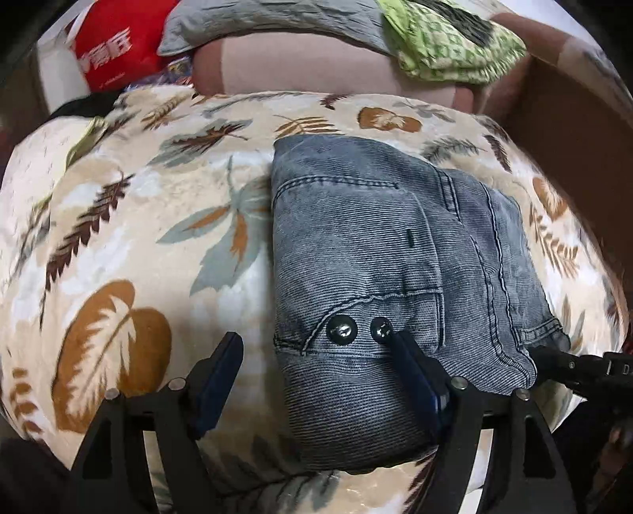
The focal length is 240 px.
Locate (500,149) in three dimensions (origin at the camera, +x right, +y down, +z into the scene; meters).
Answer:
(0.415, -0.276, 0.374)

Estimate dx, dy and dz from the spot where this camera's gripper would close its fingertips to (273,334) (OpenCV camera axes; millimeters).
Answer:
(-26, 4, 14)

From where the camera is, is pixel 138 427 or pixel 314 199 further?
pixel 314 199

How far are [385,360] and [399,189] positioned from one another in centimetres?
10.5

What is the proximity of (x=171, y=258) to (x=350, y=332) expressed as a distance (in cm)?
14.9

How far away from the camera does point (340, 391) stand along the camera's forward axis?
0.298ft

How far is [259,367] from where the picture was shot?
131 mm

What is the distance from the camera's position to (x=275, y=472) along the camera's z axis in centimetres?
10.0

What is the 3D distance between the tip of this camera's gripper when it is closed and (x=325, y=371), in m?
0.035

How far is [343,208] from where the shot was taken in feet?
0.441

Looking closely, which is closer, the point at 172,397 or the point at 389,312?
the point at 172,397

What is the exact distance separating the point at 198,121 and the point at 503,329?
0.472 meters

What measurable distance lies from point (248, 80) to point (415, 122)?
39.8 cm

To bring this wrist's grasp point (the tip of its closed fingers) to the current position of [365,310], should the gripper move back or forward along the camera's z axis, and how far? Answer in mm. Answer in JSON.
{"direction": "back", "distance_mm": 21}

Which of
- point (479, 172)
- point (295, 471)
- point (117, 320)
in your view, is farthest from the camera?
point (479, 172)

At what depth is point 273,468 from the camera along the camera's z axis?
0.332 ft

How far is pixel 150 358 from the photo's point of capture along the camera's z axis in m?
0.123

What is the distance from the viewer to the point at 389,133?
0.321 metres

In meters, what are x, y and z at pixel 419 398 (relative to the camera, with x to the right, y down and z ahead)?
(0.038, 0.046, 0.074)

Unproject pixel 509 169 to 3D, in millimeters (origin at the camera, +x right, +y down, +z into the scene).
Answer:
(378, -200, 329)

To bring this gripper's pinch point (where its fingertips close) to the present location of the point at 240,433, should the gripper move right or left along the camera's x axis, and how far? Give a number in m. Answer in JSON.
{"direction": "left", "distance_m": 0.042}

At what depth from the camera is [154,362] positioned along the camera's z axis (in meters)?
0.122

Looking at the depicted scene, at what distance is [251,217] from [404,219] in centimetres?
12.4

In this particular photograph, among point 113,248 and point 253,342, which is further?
point 113,248

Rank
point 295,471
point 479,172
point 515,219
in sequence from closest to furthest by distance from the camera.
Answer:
1. point 295,471
2. point 515,219
3. point 479,172

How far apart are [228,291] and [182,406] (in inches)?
4.01

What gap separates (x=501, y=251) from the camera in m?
0.146
